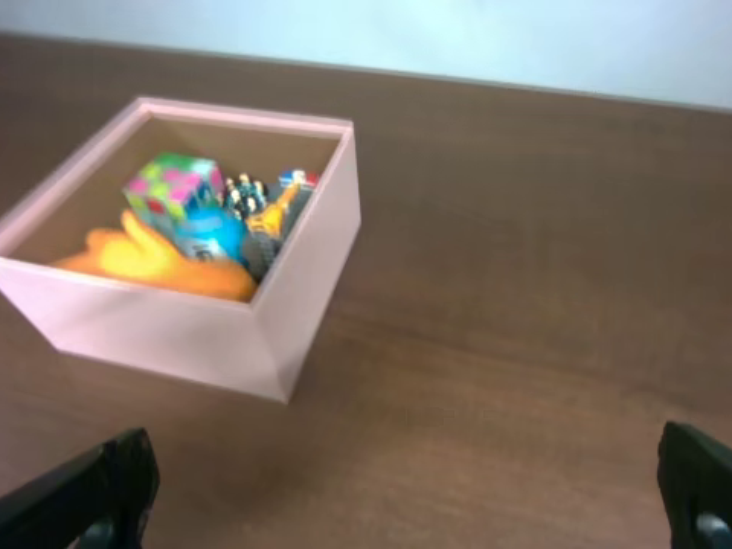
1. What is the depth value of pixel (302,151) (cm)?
I'd estimate 41.2 cm.
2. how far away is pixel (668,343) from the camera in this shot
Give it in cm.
Pixel (668,343) sits about 35.8 cm away.
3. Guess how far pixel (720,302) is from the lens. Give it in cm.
Estimated at 37.9 cm.
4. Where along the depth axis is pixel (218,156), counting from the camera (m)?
0.446 m.
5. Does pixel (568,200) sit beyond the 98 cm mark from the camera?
No.
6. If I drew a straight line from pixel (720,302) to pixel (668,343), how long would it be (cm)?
Somewhere around 6.8 cm.
